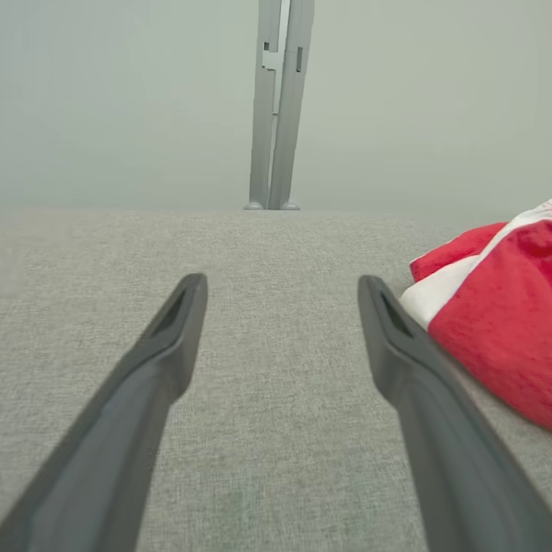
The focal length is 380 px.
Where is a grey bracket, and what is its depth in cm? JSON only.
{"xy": [279, 99], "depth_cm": 61.9}
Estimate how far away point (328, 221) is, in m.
0.384
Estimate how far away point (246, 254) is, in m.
0.307
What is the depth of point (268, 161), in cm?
67.3
